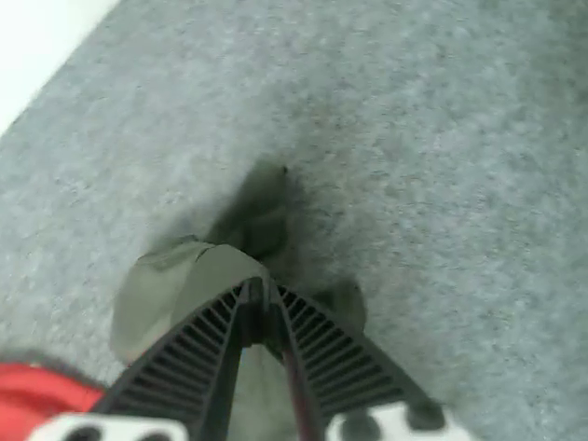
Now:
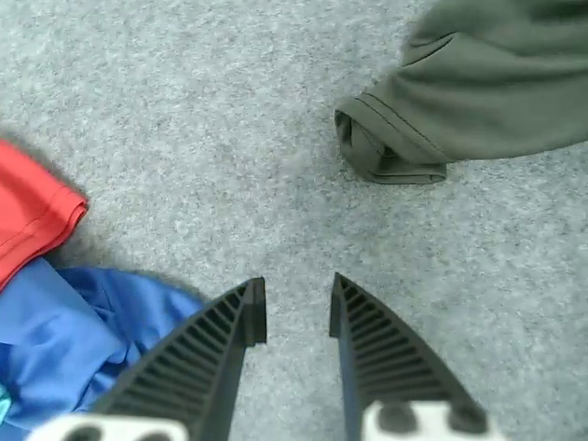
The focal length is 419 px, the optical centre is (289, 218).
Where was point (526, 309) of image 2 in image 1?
[524, 387]
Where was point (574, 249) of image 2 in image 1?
[549, 319]
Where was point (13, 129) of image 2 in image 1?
[32, 345]
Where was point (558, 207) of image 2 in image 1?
[522, 284]
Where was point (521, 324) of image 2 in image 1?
[524, 403]
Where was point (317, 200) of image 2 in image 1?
hidden
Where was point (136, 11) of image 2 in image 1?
[107, 210]
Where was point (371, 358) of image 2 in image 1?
on the gripper
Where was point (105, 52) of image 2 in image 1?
[91, 254]
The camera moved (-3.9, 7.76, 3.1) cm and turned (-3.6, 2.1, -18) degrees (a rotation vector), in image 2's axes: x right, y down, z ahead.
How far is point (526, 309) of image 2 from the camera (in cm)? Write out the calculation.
Same point in image 1: (524, 387)
Lens distortion: small
Corrected for the turn = (524, 387) rotated by (3.6, -2.1, 18) degrees = (442, 413)
Shift in y = 413 - 309 = 104 px
Pixels from centre = 413 - 218 = 195 px
Depth = (focal length × move down - pixels from centre × move ahead) / shift = (419 × 7.76 - 195 × 3.1) / 104 = (3251.44 - 604.5) / 104 = 2646.94 / 104 = 25.5 cm
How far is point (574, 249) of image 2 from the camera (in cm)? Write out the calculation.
Same point in image 1: (549, 319)
Lens distortion: small
Corrected for the turn = (549, 319) rotated by (3.6, -2.1, 18) degrees = (486, 360)
Shift in y = 360 - 249 = 111 px
Pixels from centre = 360 - 218 = 142 px
Depth = (focal length × move down - pixels from centre × move ahead) / shift = (419 × 7.76 - 142 × 3.1) / 111 = (3251.44 - 440.2) / 111 = 2811.24 / 111 = 25.3 cm
